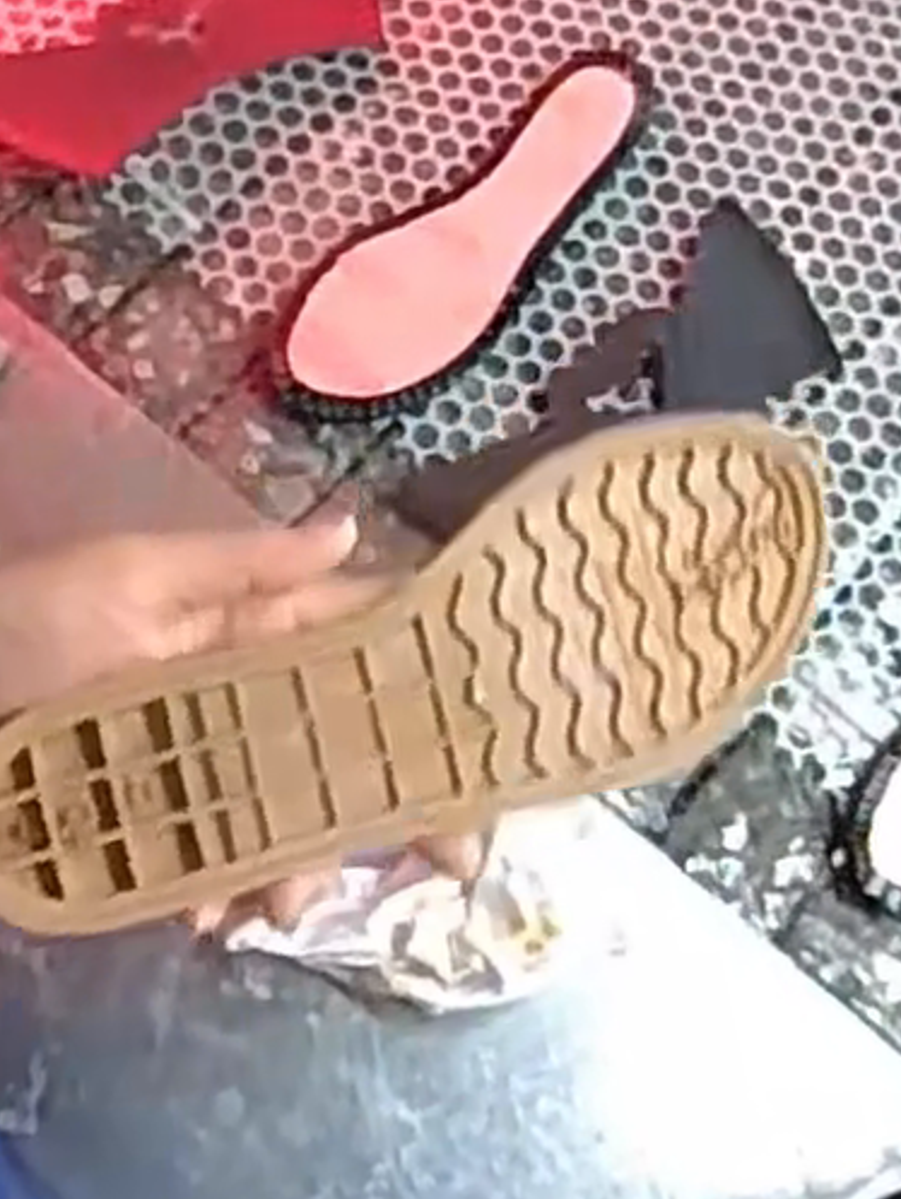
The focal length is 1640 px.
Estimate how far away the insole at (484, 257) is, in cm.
75.6
